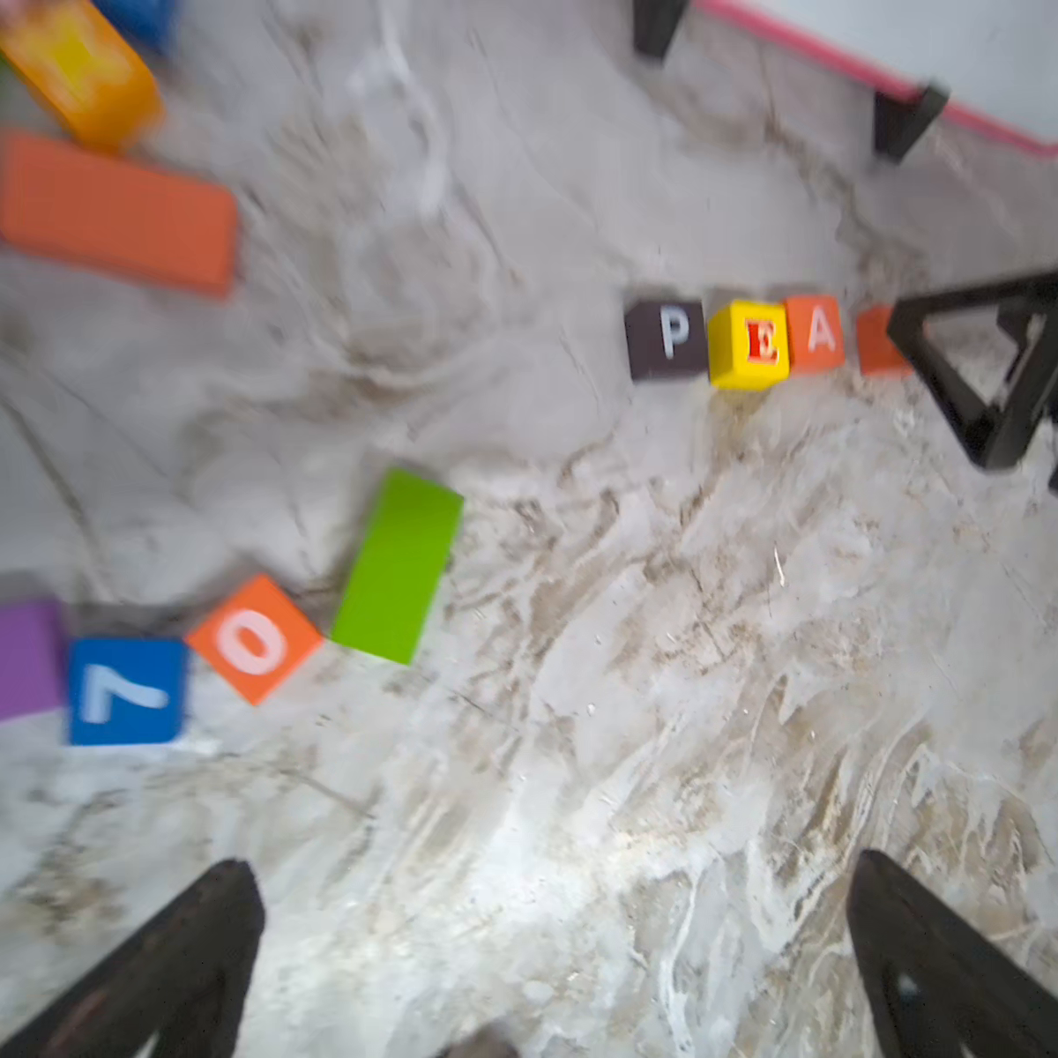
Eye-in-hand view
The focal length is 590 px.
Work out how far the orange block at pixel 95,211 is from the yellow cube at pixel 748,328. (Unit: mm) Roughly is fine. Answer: 231
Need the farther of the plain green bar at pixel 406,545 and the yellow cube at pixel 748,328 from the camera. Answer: yellow cube
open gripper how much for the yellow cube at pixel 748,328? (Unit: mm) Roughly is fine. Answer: 34
